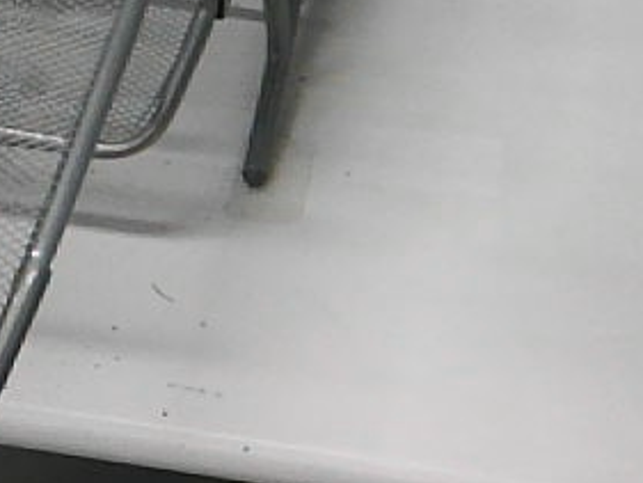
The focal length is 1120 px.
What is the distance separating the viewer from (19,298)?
11.15 inches

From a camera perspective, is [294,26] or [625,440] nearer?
[625,440]

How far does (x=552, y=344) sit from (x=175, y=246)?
0.485ft

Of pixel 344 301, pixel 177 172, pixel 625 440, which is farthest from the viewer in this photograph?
pixel 177 172

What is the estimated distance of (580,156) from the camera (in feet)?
1.474

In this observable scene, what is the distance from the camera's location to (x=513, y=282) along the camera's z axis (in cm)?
41.8

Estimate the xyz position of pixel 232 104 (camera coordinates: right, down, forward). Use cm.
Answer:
(-3.6, -5.6, 47.3)

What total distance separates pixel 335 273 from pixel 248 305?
0.114ft

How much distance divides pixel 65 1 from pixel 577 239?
0.239 m

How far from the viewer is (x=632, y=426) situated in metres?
0.383

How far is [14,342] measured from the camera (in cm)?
28.5

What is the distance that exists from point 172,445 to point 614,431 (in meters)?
0.154

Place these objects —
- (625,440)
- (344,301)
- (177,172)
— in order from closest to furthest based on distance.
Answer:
(625,440) → (344,301) → (177,172)

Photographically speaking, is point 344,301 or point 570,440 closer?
point 570,440

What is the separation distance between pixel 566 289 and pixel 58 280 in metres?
0.190

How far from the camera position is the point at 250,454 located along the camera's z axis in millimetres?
388

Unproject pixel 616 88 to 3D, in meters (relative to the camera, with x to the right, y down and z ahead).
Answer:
(0.123, -0.064, 0.468)

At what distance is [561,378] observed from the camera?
0.396 meters

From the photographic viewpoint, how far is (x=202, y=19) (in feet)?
1.317

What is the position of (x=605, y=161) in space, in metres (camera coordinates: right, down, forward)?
(0.113, -0.032, 0.447)

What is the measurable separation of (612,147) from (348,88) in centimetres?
11.1

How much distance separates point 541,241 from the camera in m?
0.428
